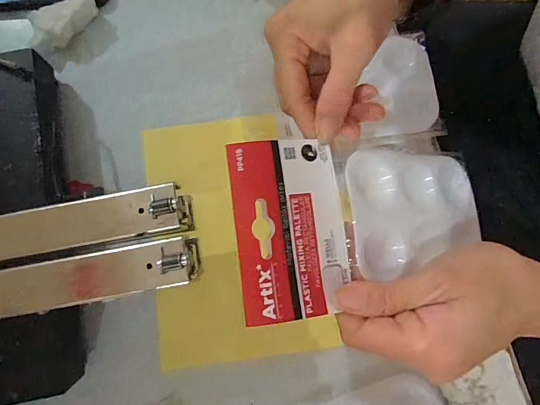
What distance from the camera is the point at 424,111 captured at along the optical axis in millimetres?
315

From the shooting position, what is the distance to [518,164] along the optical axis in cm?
39.7

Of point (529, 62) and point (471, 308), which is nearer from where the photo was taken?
point (471, 308)

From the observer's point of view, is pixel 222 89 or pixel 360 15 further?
pixel 222 89

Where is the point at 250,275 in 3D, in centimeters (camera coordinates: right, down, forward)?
(-1.1, 3.8, 19.9)

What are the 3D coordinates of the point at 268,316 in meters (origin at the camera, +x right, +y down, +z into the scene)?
(-0.002, 0.059, 0.198)

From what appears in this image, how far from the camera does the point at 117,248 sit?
191 millimetres

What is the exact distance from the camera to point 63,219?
7.57 inches

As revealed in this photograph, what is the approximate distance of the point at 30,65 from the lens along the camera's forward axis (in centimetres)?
27.0

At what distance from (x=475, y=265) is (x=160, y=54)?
11.36 inches

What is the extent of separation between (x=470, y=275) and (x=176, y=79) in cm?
26.4

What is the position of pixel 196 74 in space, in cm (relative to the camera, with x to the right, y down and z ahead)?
(-6.8, -11.8, 31.8)

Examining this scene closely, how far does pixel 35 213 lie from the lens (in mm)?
192

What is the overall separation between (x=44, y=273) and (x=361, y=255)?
0.179 metres

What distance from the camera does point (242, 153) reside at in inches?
8.12

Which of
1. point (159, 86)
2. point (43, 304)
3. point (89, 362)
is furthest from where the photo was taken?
point (159, 86)

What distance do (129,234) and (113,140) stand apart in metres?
0.150

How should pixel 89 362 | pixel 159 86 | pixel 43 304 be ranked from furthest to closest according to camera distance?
pixel 159 86, pixel 89 362, pixel 43 304

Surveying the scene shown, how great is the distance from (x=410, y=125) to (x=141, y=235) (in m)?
0.233

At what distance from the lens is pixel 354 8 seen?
0.639 feet

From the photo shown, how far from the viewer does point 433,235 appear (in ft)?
0.850

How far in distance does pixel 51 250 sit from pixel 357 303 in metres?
0.170
